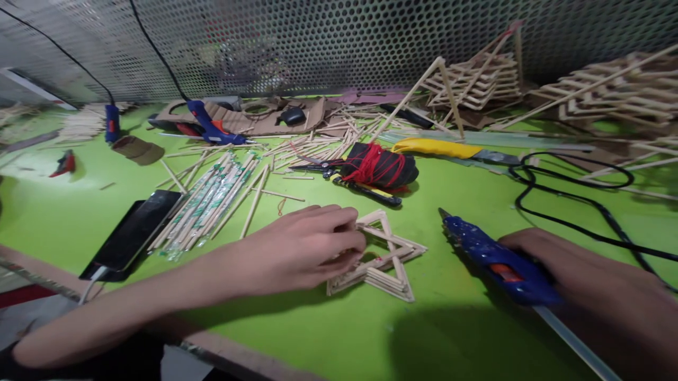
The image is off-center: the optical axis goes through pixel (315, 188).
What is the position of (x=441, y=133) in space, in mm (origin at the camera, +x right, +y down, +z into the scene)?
(220, -127, 289)

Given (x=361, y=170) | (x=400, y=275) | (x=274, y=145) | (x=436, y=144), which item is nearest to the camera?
(x=400, y=275)

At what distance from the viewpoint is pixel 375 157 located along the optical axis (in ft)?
0.67

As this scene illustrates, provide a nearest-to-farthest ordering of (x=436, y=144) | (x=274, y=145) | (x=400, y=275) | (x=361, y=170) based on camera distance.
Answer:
(x=400, y=275) → (x=361, y=170) → (x=436, y=144) → (x=274, y=145)

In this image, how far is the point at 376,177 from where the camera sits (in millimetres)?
215

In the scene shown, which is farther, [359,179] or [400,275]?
[359,179]

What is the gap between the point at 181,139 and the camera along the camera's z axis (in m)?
0.43

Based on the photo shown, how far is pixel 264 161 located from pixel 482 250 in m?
0.34

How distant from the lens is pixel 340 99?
1.323 feet

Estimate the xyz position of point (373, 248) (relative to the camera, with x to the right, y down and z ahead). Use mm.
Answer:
(73, 102, 211)

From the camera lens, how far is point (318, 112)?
0.34 meters

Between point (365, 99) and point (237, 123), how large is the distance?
1.013 feet

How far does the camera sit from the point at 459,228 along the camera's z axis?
0.18m

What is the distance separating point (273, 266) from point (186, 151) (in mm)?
441

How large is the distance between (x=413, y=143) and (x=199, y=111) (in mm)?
402

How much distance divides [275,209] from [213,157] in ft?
0.76

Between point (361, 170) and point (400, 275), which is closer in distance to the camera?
point (400, 275)

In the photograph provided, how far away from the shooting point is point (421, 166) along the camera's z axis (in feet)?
0.87

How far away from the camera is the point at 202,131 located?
14.63 inches

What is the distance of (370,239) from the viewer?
0.712 feet

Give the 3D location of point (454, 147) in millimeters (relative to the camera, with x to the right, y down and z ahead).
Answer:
(209, -83, 250)

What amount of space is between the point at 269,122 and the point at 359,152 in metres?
0.28
